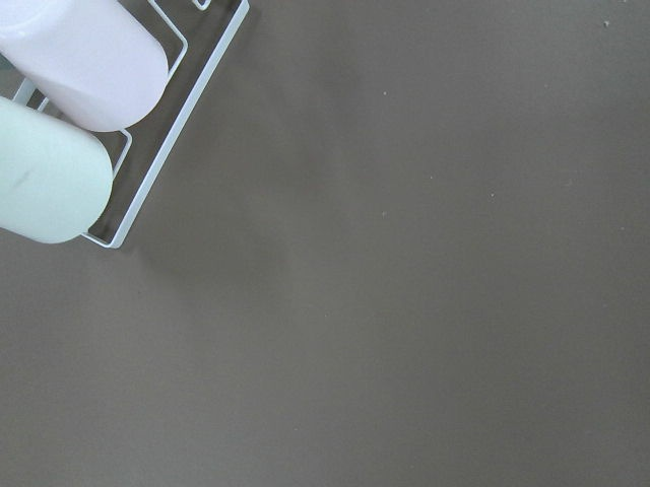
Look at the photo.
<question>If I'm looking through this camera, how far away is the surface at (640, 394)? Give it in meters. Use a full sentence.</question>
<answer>The depth of the surface at (640, 394) is 0.348 meters.</answer>
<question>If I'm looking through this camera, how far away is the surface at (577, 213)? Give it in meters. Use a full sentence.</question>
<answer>The depth of the surface at (577, 213) is 0.360 meters.</answer>
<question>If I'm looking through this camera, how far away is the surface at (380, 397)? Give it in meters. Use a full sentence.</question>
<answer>The depth of the surface at (380, 397) is 0.357 meters.</answer>
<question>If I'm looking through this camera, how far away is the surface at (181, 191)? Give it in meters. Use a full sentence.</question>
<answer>The depth of the surface at (181, 191) is 0.376 meters.</answer>
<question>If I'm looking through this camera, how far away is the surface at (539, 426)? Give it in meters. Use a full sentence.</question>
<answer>The depth of the surface at (539, 426) is 0.350 meters.</answer>
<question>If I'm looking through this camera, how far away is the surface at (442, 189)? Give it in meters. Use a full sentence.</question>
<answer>The depth of the surface at (442, 189) is 0.366 meters.</answer>
